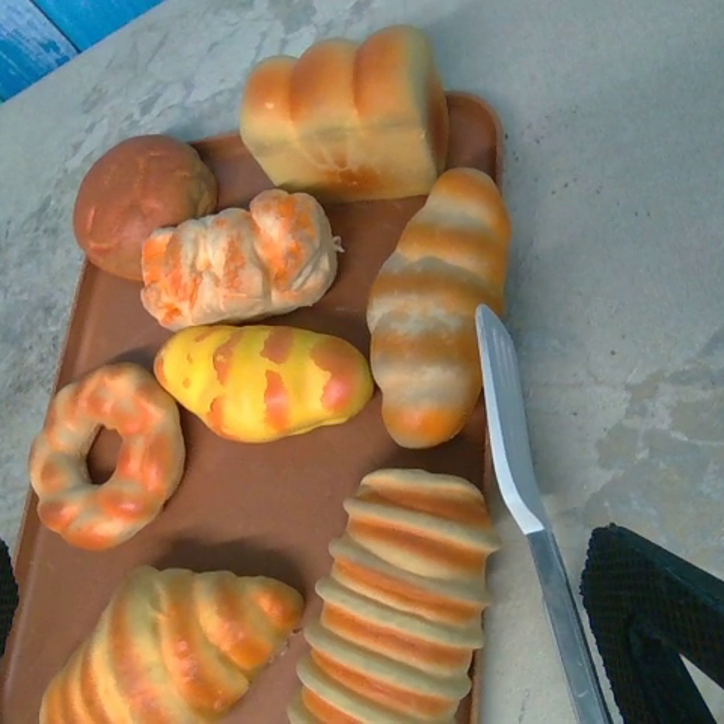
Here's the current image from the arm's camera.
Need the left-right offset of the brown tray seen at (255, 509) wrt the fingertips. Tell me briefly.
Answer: It's 2.0 centimetres left.
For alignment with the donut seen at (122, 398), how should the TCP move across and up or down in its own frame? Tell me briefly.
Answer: Shift 9.7 centimetres left and 10.0 centimetres down.
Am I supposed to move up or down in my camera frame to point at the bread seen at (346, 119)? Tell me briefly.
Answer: Camera frame says up.
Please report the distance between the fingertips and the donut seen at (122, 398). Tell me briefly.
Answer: 25.3 centimetres.
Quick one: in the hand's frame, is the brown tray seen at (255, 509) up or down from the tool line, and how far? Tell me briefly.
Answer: Move the gripper 13.6 centimetres down.
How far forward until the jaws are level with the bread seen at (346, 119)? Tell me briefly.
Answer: The bread seen at (346, 119): 22.0 centimetres.
